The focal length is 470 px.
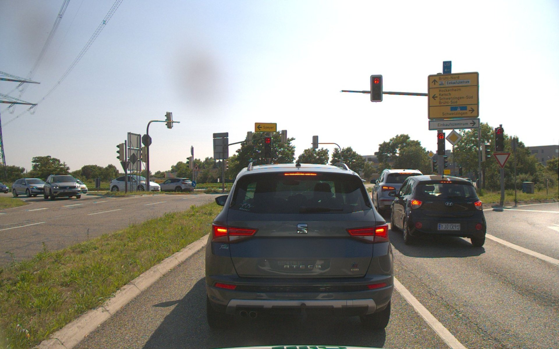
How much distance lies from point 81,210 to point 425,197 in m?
14.7

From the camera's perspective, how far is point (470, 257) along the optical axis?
857cm

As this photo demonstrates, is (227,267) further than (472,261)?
No

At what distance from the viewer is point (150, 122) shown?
37054 mm

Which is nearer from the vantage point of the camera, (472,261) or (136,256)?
(136,256)

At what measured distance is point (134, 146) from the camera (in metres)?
34.8

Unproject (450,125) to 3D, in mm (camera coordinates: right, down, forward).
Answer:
(8622, -2283, 24393)

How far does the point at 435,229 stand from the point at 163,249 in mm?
5551

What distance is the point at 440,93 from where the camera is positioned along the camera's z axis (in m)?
24.6

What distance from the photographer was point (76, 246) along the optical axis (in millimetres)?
9594

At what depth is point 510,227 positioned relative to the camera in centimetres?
1350

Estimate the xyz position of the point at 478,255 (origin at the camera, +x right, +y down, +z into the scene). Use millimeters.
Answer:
(3681, 1506, 8887)

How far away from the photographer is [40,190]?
37.3 meters

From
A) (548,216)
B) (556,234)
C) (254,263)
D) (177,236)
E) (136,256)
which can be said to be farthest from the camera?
(548,216)

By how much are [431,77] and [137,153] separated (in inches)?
823

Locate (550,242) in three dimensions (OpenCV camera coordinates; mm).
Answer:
(6047, 1538, 10656)

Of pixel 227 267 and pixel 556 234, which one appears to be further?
pixel 556 234

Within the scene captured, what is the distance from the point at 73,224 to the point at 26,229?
54.6 inches

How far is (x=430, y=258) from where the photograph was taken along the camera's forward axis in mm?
8684

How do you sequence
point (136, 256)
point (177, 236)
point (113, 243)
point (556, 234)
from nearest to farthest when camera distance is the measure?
point (136, 256) < point (113, 243) < point (177, 236) < point (556, 234)

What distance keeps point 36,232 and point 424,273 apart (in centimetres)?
958

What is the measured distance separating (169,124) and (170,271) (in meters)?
34.5

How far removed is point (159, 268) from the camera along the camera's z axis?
23.3 ft
